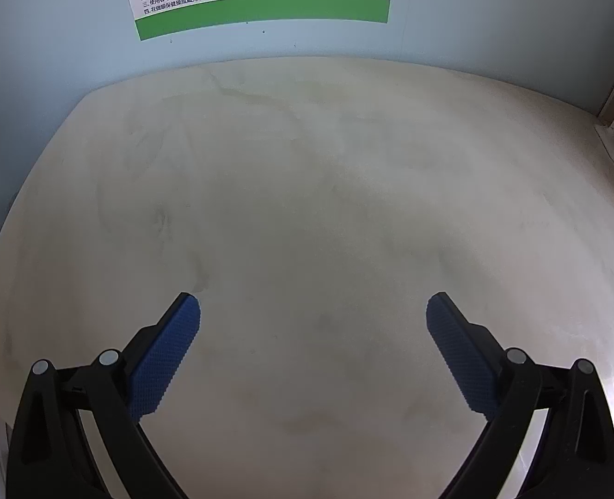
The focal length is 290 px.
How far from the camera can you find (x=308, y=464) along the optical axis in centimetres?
17.2

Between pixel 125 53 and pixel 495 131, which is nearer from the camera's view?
pixel 495 131

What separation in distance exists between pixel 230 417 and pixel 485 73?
2.395 ft

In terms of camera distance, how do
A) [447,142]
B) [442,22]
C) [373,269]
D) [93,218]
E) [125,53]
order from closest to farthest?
1. [373,269]
2. [93,218]
3. [447,142]
4. [442,22]
5. [125,53]

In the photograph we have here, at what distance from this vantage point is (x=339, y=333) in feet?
0.731

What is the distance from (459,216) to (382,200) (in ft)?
0.289

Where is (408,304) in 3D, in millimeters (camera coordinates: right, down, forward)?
(86, 49, 231)

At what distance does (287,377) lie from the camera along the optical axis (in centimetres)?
20.7

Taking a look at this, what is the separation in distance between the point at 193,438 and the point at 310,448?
0.094 metres

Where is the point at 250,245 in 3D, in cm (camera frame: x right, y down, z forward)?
(-5.3, -0.4, 26.3)

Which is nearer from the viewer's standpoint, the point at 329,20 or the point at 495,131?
the point at 495,131

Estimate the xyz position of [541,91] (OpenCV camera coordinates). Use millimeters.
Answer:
(584, -372, 439)

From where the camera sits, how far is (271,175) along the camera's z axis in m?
0.303

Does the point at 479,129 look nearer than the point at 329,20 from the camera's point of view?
Yes

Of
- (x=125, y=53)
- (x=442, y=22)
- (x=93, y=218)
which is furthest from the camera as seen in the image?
(x=125, y=53)

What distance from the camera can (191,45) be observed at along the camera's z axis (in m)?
0.435

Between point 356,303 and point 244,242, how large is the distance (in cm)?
11.7

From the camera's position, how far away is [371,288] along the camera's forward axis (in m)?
0.239

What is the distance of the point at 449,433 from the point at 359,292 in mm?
150

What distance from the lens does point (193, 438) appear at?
18.1cm

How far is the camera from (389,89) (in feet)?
1.276

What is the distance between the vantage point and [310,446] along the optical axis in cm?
18.0

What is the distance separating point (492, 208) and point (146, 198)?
40.4cm
